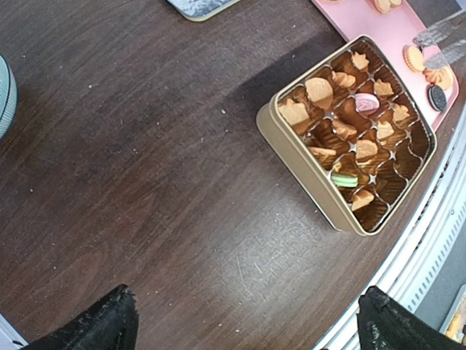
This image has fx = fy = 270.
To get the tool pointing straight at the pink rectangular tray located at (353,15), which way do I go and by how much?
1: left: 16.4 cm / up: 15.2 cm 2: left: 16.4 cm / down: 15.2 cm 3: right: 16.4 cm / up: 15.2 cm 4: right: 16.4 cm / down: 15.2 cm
3
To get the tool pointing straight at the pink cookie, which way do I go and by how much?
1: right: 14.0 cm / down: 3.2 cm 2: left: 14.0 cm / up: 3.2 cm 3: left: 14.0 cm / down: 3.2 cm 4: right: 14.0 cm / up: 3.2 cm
4
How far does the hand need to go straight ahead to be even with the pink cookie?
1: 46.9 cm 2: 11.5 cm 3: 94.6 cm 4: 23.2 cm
4
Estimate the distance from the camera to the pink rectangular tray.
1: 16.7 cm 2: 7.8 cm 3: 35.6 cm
3
